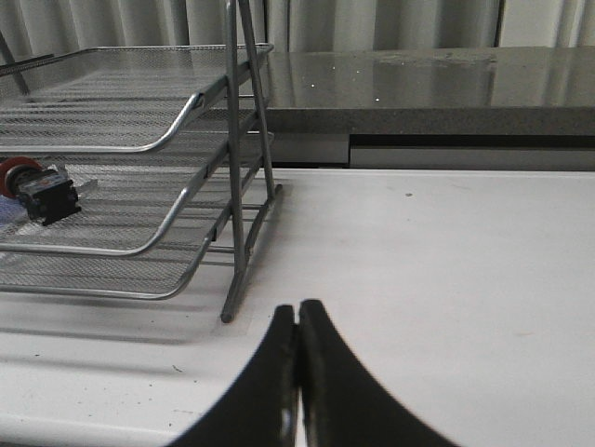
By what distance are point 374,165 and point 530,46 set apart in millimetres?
804

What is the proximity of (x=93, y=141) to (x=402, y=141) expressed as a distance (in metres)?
0.454

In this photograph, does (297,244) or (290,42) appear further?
(290,42)

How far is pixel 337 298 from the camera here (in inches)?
16.51

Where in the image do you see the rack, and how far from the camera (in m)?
(185, 196), 0.327 m

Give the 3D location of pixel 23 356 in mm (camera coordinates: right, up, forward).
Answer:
(-216, -114, 368)

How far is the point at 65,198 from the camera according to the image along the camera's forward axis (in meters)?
0.363

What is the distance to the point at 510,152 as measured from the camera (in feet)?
2.153

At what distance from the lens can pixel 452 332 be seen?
374 millimetres

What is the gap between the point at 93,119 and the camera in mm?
404

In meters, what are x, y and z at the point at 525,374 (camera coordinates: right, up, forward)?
(0.167, -0.117, 0.334)

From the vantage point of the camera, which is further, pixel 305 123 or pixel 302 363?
pixel 305 123

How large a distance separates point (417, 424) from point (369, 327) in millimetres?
330

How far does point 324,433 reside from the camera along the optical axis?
62mm

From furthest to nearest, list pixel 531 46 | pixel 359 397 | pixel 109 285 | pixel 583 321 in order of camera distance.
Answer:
pixel 531 46 > pixel 109 285 > pixel 583 321 > pixel 359 397

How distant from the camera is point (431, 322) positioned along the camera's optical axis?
38.6cm

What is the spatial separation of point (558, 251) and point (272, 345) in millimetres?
474

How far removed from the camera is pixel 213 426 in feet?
0.212
